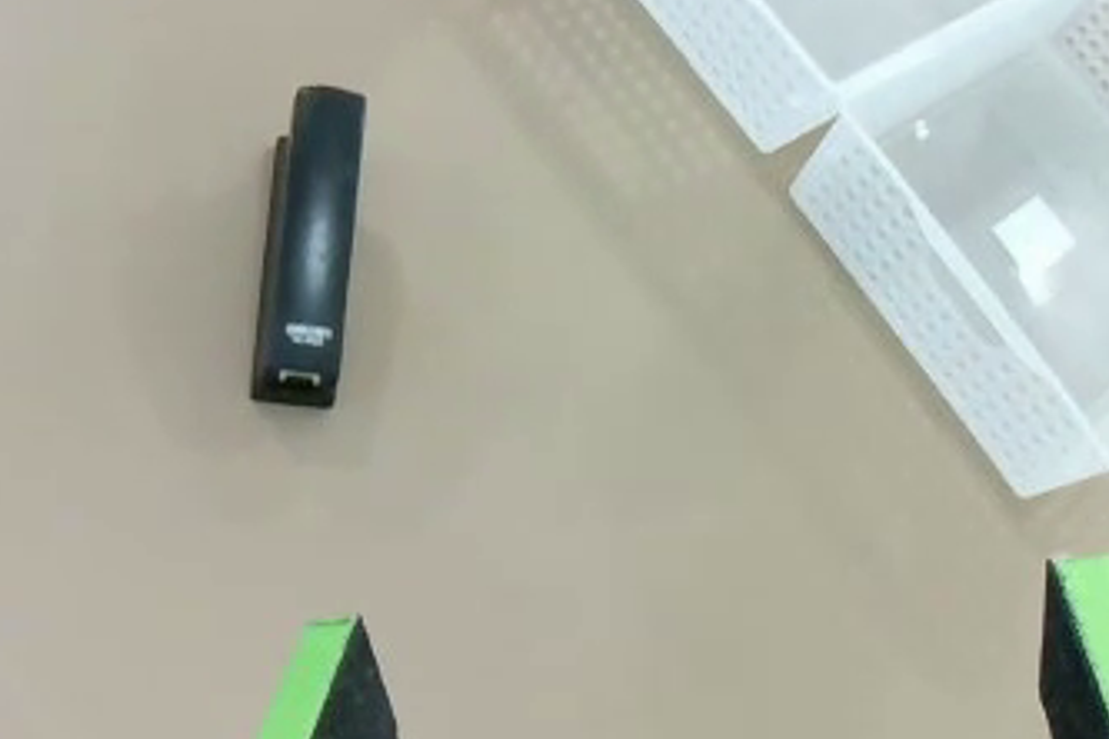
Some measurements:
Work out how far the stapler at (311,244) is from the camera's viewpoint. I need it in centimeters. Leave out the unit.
43.4

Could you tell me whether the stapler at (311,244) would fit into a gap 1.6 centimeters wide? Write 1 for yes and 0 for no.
0

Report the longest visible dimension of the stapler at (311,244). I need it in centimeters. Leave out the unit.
12.1

